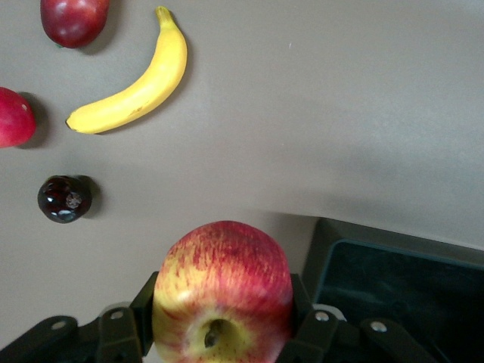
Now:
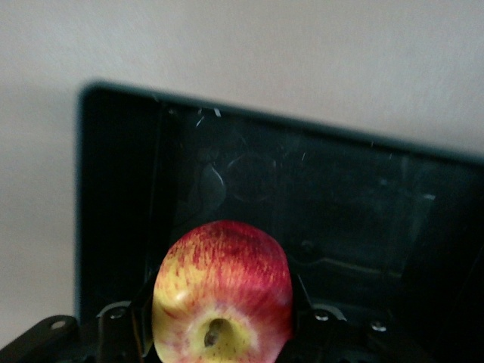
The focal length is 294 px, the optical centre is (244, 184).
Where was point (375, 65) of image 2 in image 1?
[440, 202]
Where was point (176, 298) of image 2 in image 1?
moved
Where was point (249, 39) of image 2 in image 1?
[370, 186]
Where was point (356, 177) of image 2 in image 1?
[427, 263]
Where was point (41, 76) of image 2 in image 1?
[237, 201]
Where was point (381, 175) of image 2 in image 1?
[442, 262]
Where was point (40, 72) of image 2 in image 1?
[236, 199]
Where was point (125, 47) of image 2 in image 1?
[294, 187]
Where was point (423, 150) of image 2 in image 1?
[467, 249]
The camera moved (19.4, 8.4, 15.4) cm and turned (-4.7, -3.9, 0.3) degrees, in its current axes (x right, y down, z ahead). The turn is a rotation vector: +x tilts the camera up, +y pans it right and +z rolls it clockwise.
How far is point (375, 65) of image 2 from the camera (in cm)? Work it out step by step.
In image 1: (440, 202)
Lens distortion: small
With the camera's turn undone = (440, 202) rotated by (4.7, 3.9, -0.3) degrees = (470, 177)
Shift in y = 177 - 65 = 112 px
Pixels from centre = 177 - 184 = -7 px
Depth = (focal length * move down - pixels from centre * move ahead) / shift = (294 * 8.4 - (-7) * 15.4) / 112 = (2469.6 - (-107.8)) / 112 = 2577.4 / 112 = 23.0 cm
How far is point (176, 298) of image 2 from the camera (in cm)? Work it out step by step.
In image 1: it moved, so can't triangulate
Depth ≈ 11.6 cm
